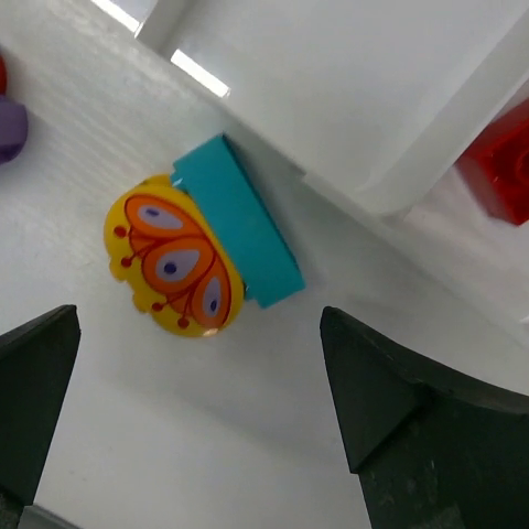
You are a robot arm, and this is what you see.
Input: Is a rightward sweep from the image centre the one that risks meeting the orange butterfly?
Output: No.
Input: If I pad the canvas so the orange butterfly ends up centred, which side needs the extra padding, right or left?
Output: Left.
